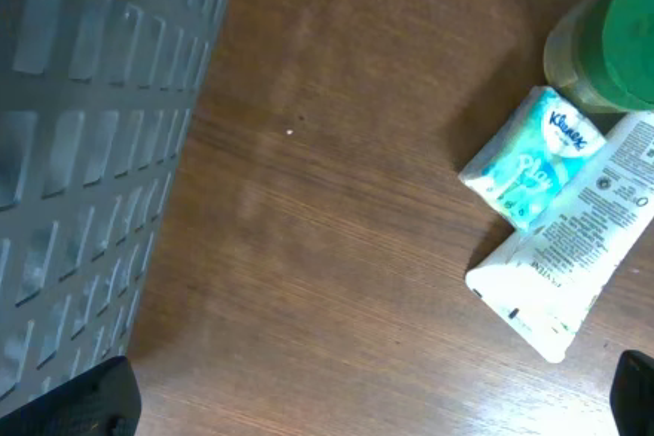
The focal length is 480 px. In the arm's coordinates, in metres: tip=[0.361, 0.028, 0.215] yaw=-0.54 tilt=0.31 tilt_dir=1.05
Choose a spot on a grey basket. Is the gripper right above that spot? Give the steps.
Grey basket: at (58, 37)
Going straight down, the gripper lands at: (379, 211)
Offset right in the picture ≈ -0.081 m
Offset up in the picture ≈ 0.073 m
Picture right, in the arm's axes = (cos(yaw), sin(yaw)) = (cos(-0.54), sin(-0.54)) = (0.858, -0.514)
Picture up, in the arm's axes = (-sin(yaw), cos(yaw)) = (0.514, 0.858)
Move = offset right × picture right + offset up × picture up = -0.081 × (0.858, -0.514) + 0.073 × (0.514, 0.858) = (-0.032, 0.104) m
Target = tip + move = (0.361, 0.028) + (-0.032, 0.104) = (0.329, 0.132) m
Distance to move = √((-0.032)² + 0.104²) = 0.109 m
Lined up (within 0.02 m)? 0.109 ≥ 0.02, so no
